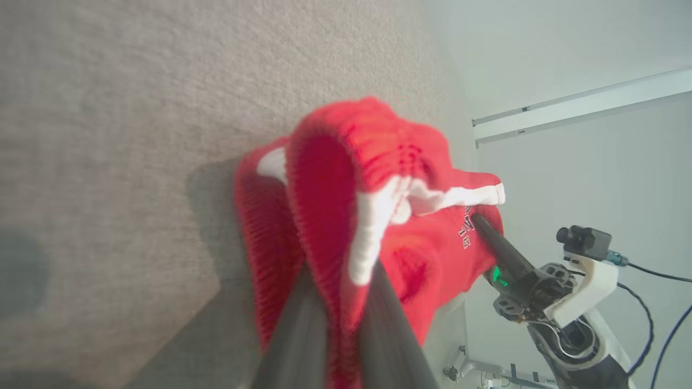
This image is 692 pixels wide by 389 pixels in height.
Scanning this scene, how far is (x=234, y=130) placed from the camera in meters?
0.096

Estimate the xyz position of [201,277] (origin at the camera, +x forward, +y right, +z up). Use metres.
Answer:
(0.085, -0.047, -0.023)

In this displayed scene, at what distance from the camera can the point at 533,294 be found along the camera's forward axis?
27.2 cm

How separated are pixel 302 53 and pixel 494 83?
1210 millimetres

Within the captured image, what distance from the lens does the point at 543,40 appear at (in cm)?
84.7

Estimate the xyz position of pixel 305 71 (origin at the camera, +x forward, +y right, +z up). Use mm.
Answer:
(134, -21, 70)

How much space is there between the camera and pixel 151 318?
0.239ft

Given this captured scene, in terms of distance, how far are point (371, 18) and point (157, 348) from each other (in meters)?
0.240

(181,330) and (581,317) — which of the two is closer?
(181,330)

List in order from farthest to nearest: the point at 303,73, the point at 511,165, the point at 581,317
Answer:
the point at 511,165, the point at 581,317, the point at 303,73

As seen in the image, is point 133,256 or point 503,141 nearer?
point 133,256

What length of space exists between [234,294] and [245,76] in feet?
0.270

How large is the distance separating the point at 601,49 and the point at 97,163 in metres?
1.341

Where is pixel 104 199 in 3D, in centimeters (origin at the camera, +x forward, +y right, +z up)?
(6.4, -6.1, 0.2)

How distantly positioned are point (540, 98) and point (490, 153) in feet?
1.006

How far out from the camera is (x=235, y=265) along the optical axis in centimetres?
9.5

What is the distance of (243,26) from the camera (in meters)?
0.102

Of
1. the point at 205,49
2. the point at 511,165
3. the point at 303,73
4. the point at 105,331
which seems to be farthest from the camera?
the point at 511,165

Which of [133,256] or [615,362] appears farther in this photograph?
[615,362]

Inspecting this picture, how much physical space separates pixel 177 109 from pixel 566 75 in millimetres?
1378

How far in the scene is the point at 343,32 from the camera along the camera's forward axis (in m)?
0.168

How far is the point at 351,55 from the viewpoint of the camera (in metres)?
0.175

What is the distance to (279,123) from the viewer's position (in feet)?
0.381
